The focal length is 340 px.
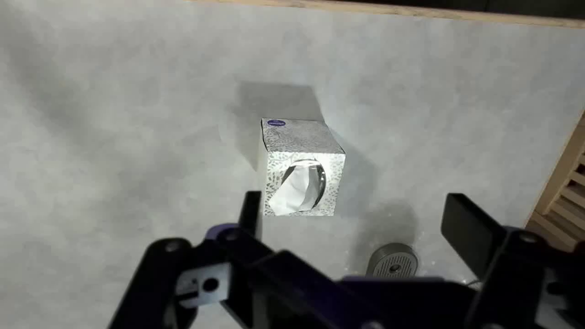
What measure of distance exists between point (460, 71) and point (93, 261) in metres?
0.777

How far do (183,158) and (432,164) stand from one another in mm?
481

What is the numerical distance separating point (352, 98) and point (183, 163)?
31.8cm

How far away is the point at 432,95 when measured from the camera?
23.69 inches

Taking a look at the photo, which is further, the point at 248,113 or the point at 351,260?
the point at 351,260

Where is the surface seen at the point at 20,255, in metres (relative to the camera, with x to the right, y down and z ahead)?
(-0.515, 0.169, 0.635)

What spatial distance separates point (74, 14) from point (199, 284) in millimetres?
509

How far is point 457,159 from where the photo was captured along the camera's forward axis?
2.229ft

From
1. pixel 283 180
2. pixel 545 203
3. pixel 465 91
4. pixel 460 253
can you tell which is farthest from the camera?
pixel 545 203

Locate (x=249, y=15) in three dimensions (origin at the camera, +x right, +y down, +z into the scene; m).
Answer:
(-0.064, -0.222, 0.495)

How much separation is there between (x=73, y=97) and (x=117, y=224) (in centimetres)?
24.5

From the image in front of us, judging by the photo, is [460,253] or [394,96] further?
[394,96]

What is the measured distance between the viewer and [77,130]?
1.762 ft

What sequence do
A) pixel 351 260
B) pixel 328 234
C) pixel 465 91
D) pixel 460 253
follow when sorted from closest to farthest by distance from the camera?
pixel 460 253 → pixel 465 91 → pixel 328 234 → pixel 351 260

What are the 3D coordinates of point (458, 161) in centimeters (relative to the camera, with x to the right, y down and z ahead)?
(33.6, -1.0, 68.2)

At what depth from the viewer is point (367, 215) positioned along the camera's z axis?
714 millimetres

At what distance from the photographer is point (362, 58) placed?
1.806ft

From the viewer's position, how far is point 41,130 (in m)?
0.529

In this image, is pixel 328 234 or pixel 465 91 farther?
pixel 328 234

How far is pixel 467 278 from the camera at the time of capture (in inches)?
34.26

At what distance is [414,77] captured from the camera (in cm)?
58.0

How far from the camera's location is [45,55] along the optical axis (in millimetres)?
481

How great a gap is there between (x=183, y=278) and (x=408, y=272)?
0.767 meters
